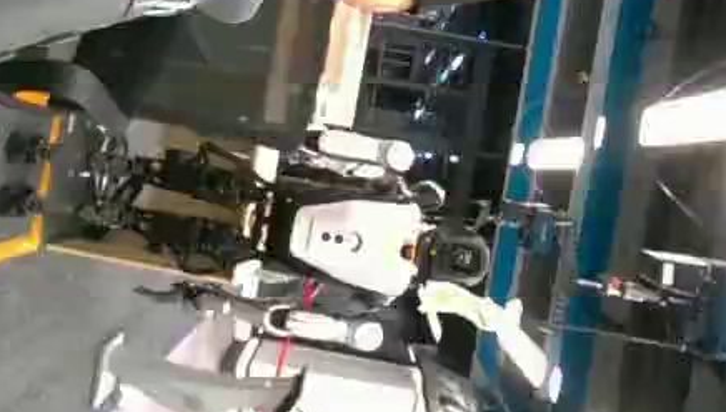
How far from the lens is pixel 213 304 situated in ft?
8.77

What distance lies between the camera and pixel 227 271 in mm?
2691

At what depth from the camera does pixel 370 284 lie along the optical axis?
250.5cm

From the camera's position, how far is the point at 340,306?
263.8 cm

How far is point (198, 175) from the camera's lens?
2.77m
